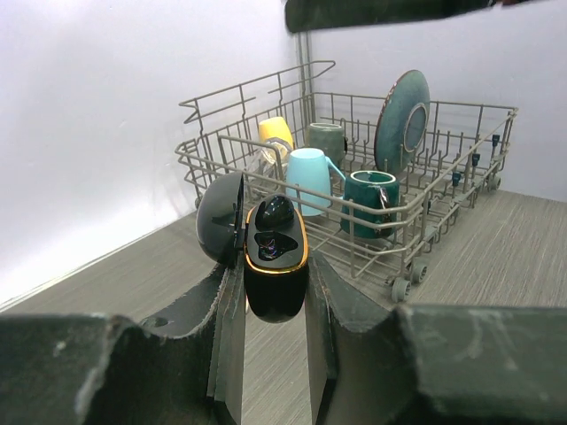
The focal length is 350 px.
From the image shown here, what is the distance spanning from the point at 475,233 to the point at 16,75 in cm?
77.2

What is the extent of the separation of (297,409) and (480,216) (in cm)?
48.4

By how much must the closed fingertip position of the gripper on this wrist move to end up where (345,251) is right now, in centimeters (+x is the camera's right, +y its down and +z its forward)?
(10.5, 4.4, 43.4)

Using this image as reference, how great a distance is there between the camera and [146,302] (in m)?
0.529

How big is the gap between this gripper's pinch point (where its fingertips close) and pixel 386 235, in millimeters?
387

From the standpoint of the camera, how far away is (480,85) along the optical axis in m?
0.691

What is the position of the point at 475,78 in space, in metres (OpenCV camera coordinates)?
(0.384, -0.274, 0.692)

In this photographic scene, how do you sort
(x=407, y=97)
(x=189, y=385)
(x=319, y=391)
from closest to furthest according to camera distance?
(x=189, y=385)
(x=319, y=391)
(x=407, y=97)

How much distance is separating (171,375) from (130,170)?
0.708m

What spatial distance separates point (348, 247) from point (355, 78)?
1.625 feet

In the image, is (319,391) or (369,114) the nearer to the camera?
(319,391)

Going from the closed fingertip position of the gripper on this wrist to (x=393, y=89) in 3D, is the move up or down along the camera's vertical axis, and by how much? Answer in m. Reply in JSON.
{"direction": "up", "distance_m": 0.238}

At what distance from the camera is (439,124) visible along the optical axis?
76.7 centimetres

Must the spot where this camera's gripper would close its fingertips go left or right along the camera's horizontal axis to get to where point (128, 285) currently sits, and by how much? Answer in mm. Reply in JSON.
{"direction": "left", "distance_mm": 254}

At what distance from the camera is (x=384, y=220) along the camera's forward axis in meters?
0.496

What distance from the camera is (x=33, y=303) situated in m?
0.557

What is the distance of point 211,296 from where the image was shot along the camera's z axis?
0.092 metres

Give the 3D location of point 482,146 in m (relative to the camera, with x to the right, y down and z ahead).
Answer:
(0.407, -0.140, 0.710)

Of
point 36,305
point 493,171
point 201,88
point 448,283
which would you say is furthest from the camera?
point 201,88

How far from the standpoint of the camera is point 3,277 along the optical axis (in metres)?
0.579

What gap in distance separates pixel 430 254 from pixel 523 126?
35.1 centimetres

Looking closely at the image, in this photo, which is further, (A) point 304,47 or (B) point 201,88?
(A) point 304,47

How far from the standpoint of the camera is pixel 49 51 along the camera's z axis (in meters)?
0.539

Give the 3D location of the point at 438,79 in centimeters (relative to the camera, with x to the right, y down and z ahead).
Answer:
(33.0, -29.0, 74.0)

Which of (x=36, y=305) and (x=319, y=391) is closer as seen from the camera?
(x=319, y=391)

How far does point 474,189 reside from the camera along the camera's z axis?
1.920 feet

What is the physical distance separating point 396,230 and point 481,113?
381mm
